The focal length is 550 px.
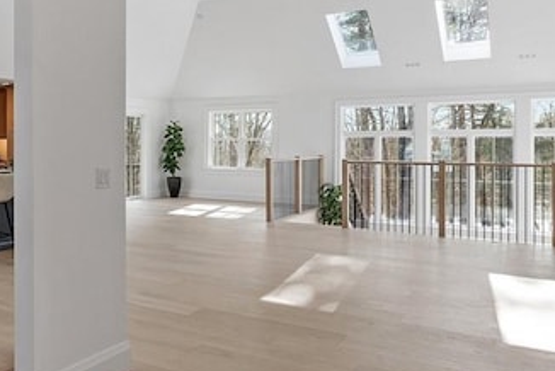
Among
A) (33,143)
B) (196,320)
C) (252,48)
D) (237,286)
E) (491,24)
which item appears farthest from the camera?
(252,48)

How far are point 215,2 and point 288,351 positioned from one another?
294 inches

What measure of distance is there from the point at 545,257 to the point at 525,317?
93.9 inches

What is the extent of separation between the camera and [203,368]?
10.4ft

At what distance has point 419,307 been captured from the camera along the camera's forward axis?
4.57 m

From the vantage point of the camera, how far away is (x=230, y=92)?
11817 millimetres

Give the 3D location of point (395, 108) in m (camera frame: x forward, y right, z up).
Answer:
(10.80, 2.16, 1.49)

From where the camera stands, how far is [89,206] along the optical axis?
2.72 meters

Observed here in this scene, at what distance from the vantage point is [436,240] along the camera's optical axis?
742 centimetres

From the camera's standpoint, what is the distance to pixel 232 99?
12.0 m

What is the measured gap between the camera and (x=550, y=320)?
14.3ft

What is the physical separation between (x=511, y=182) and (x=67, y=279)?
8.91m

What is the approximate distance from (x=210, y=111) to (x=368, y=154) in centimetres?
357

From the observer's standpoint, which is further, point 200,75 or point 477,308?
point 200,75

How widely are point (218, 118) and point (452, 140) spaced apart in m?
4.80

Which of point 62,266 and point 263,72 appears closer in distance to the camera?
point 62,266

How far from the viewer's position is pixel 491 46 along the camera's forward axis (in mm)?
9292

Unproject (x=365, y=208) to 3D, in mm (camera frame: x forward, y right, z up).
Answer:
(10792, 1564, -392)

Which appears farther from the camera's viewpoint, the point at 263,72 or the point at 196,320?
the point at 263,72

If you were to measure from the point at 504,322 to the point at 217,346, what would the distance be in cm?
209

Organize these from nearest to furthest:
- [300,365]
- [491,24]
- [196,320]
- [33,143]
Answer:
[33,143] < [300,365] < [196,320] < [491,24]

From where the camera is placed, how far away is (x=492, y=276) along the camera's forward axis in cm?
562

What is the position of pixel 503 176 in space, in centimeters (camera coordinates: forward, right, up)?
(1014, 373, 21)
